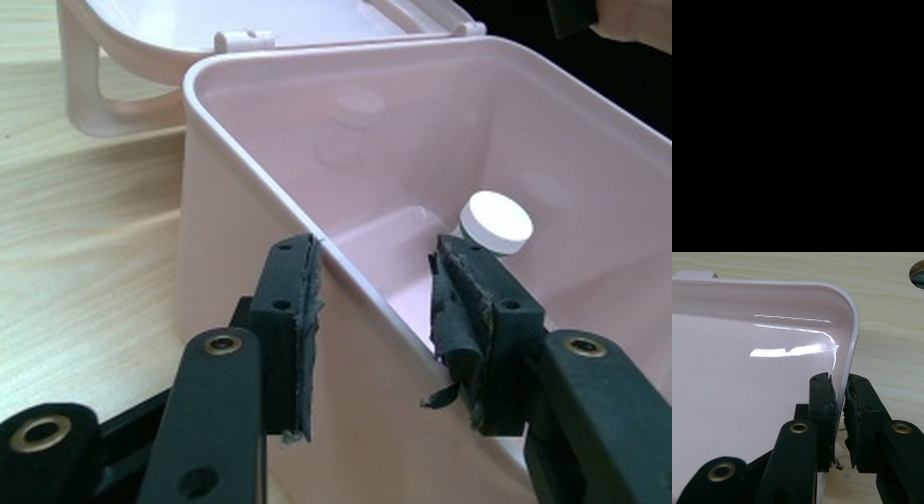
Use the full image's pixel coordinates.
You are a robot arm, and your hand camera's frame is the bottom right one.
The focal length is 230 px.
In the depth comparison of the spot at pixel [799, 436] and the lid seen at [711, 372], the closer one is the spot at pixel [799, 436].
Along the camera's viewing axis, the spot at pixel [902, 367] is 221 millimeters out.
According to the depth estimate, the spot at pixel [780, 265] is 322 millimeters from the camera.
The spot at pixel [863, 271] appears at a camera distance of 281 millimeters.
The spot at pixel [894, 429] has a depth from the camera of 68 millimeters.
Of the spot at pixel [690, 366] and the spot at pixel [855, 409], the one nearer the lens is the spot at pixel [855, 409].
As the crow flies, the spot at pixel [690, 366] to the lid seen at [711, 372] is 21 millimeters.
